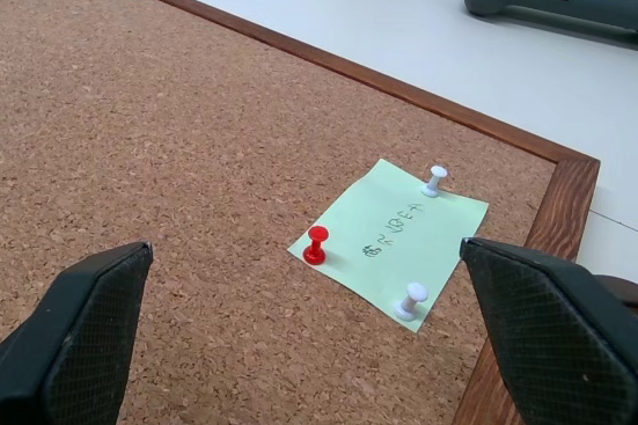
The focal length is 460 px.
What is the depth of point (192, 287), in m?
0.146
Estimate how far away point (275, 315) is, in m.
0.142
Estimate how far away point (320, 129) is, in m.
0.227
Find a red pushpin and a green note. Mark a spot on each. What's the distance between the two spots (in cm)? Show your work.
Red pushpin: at (314, 244), depth ≈ 15.6 cm
Green note: at (390, 240), depth ≈ 17.3 cm
Offset across the image ≈ 3.1 cm
Depth offset = 17.3 - 15.6 = 1.7 cm
Distance = √(offset across the image² + depth offset²) = √(3.1² + 1.7²) = 3.5 cm
